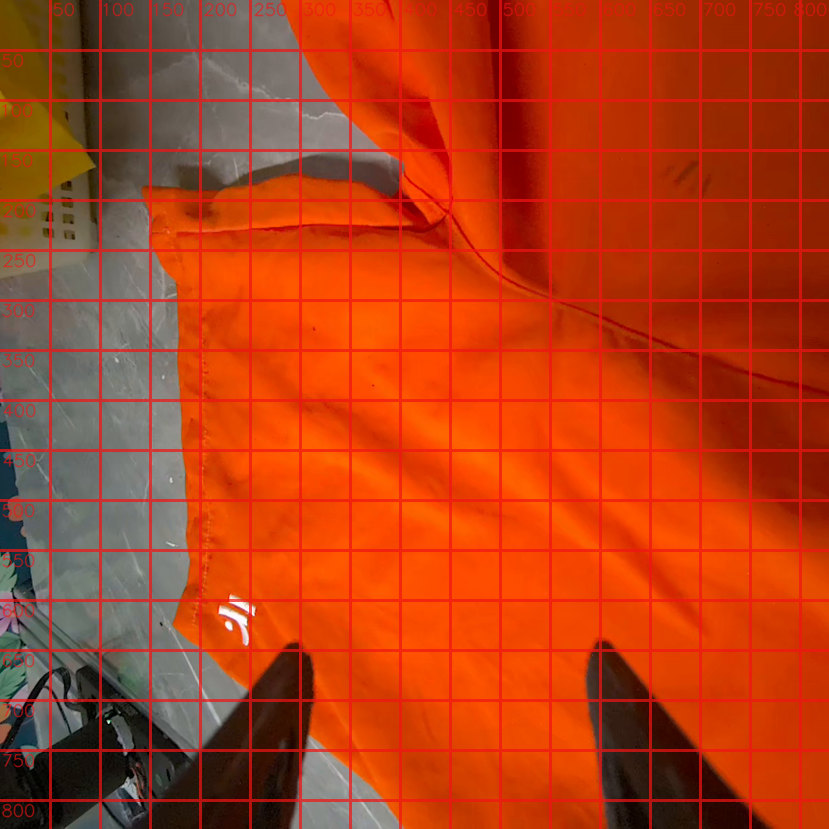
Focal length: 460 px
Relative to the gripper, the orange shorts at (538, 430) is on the right.
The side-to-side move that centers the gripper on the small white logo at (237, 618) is 13.7 cm to the left.
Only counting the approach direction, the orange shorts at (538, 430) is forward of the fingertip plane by 8.0 cm.
